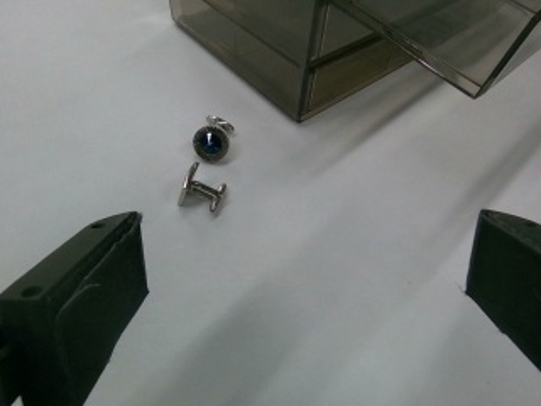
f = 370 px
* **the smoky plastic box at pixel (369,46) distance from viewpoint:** 0.205 metres
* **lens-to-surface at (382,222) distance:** 0.178 metres
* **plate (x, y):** no plate visible
